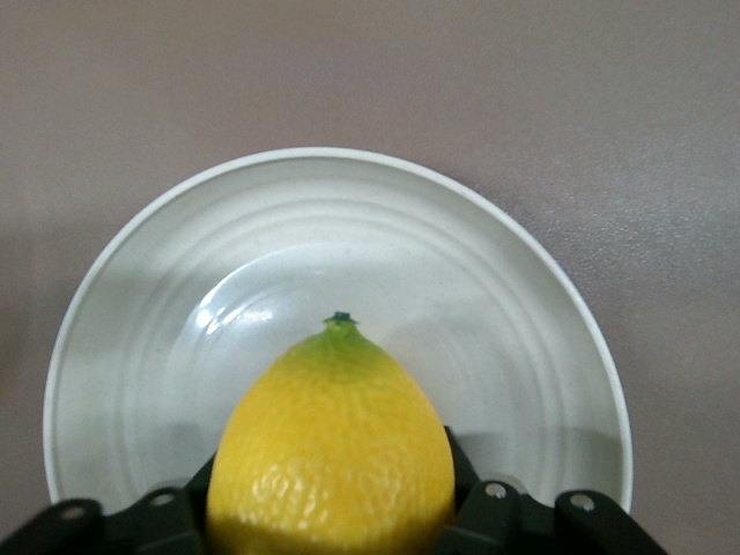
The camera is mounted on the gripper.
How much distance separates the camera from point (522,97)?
157 millimetres
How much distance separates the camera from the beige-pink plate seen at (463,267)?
149 millimetres
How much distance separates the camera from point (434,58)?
161 millimetres
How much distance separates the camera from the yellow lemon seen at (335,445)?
102 millimetres
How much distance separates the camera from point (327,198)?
151 millimetres
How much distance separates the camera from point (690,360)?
151 millimetres
